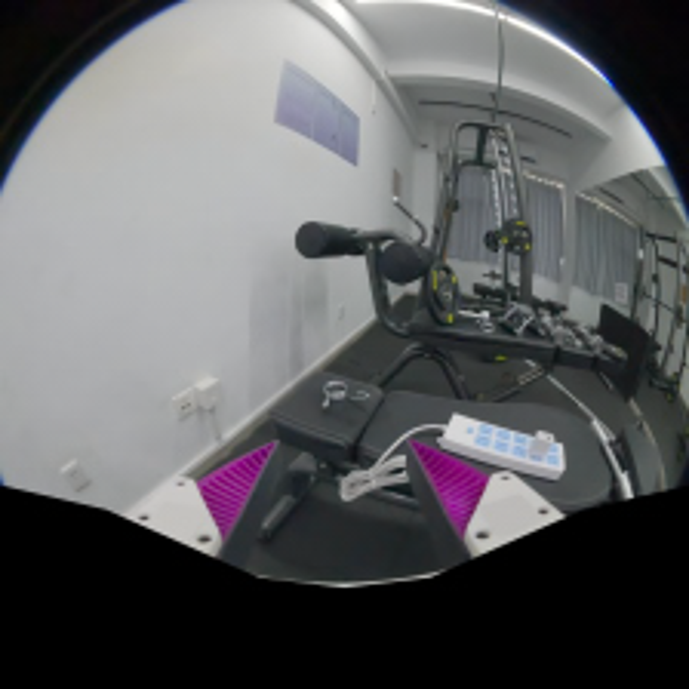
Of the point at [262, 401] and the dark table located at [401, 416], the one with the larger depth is the point at [262, 401].
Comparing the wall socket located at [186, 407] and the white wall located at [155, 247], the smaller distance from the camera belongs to the white wall.
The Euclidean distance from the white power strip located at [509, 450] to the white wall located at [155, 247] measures 104 centimeters.
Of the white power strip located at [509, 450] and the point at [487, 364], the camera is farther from the point at [487, 364].
